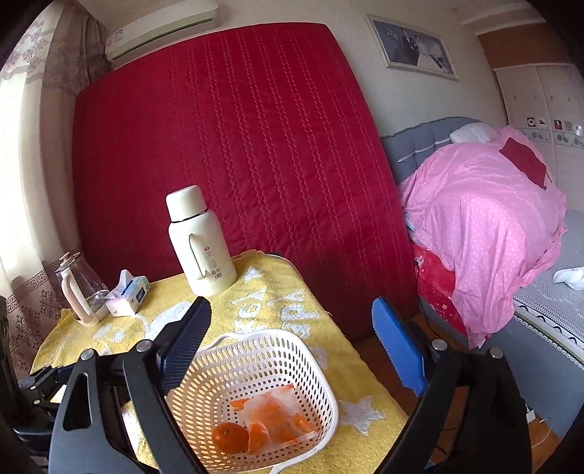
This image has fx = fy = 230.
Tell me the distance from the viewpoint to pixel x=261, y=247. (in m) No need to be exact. 1.00 metres from the camera.
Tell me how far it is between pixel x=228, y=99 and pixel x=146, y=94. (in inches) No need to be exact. About 19 inches.
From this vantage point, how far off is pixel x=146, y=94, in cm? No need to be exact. Close to 84 centimetres.
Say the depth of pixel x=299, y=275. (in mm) 519 millimetres or so.
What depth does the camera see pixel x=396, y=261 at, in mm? The depth is 1076 millimetres.
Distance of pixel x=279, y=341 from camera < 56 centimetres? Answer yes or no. yes
